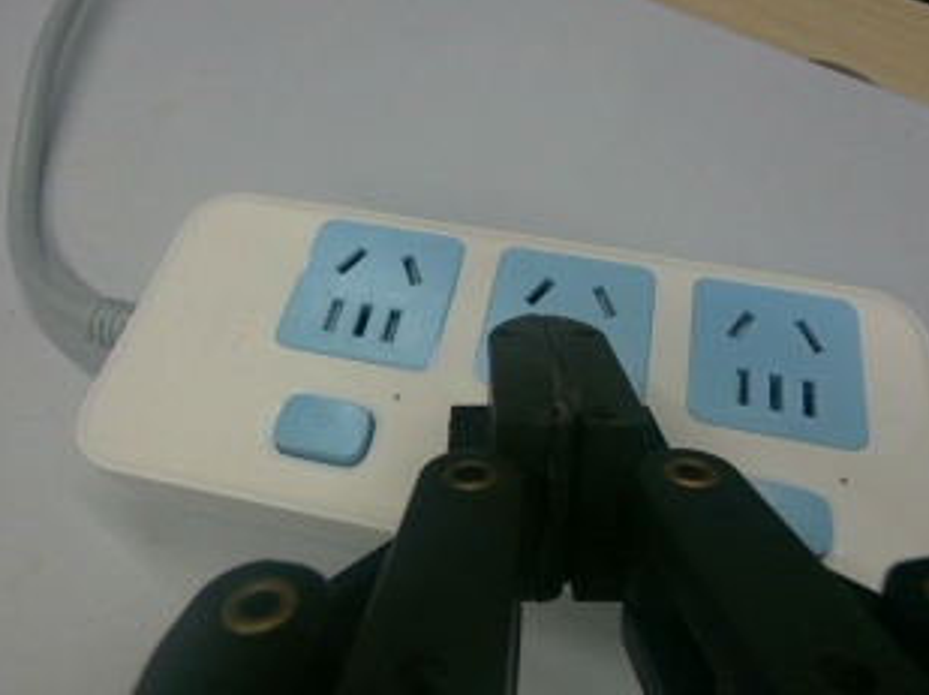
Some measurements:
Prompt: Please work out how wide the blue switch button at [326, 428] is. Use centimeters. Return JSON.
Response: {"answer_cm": 1.2}

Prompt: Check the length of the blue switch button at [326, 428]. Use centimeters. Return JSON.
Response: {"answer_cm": 1.8}

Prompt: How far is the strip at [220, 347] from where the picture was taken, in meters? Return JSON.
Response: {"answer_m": 0.134}

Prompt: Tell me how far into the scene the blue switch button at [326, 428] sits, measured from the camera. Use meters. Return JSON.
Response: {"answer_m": 0.123}

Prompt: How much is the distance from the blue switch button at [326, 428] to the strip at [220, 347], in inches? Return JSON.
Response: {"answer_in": 1.2}

